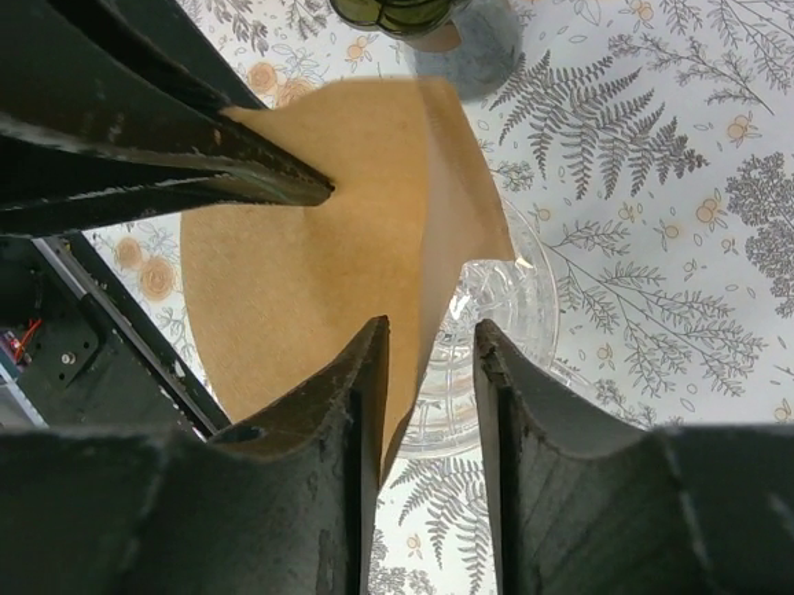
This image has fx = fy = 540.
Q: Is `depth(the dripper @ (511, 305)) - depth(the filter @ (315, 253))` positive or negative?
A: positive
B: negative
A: A
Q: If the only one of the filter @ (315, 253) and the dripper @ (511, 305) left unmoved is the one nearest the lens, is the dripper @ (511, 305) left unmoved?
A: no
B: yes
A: A
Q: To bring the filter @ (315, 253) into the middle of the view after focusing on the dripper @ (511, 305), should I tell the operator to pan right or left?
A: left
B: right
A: A
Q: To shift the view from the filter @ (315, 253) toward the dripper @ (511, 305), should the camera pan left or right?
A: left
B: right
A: B
